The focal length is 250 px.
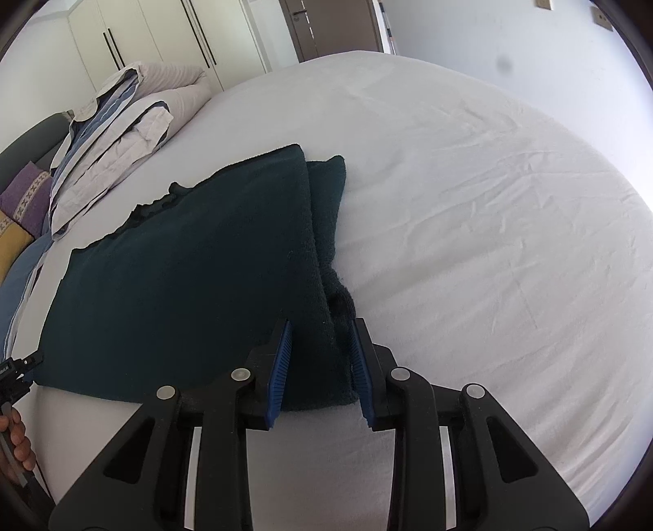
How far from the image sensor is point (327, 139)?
28.2 cm

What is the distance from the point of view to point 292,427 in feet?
0.36

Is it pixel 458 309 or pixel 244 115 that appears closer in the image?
pixel 458 309

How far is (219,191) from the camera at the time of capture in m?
0.24

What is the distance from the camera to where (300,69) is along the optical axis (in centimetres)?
76.8

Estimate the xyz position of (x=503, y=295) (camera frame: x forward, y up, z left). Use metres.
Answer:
(0.118, -0.018, -0.106)

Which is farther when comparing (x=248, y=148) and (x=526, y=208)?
(x=248, y=148)

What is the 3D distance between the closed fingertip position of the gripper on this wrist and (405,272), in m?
0.06

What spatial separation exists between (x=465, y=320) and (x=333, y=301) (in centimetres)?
7.5

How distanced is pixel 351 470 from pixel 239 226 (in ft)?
0.57

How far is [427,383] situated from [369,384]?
20 mm

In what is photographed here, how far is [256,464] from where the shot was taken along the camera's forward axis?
0.10 metres

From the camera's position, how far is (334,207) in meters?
0.18

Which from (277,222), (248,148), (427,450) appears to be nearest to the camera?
(427,450)

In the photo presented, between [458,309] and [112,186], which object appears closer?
[458,309]

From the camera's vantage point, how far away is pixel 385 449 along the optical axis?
9.3cm

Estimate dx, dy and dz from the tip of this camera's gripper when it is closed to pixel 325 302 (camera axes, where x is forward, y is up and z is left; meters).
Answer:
(0.004, 0.017, -0.002)

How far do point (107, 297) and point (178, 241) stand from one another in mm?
111

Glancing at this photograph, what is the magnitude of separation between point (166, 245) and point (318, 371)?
180 millimetres

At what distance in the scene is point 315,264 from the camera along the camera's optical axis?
0.479 ft

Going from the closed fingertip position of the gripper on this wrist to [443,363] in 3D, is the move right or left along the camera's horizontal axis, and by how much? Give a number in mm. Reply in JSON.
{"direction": "right", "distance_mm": 62}

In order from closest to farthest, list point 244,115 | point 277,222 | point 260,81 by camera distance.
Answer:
point 277,222
point 244,115
point 260,81

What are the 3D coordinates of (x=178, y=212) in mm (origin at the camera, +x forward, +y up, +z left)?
(248, 59, 160)

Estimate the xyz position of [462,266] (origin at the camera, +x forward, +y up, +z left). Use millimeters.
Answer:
(136, -1, -86)

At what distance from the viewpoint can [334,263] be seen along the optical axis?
0.548 ft

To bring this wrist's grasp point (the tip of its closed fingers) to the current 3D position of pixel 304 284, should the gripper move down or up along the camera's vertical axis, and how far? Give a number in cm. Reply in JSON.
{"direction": "up", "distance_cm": 2.5}

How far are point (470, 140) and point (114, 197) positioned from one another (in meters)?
0.73
